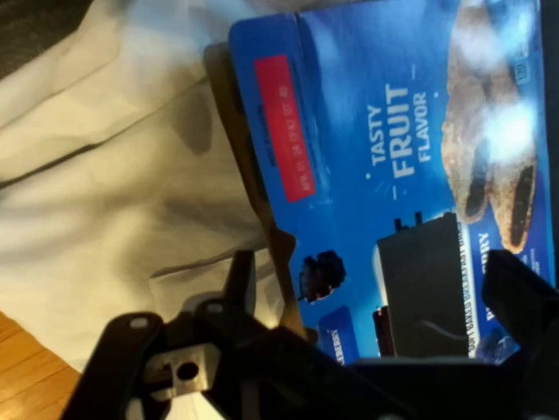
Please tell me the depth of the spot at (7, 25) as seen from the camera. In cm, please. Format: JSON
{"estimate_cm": 18.9}
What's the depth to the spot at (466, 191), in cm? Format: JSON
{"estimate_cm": 20.5}
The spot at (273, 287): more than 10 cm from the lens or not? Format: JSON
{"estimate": true}
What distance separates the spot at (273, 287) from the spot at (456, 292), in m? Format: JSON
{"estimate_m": 0.092}
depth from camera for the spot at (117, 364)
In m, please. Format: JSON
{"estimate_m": 0.095}
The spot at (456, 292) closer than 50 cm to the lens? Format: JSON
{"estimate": true}
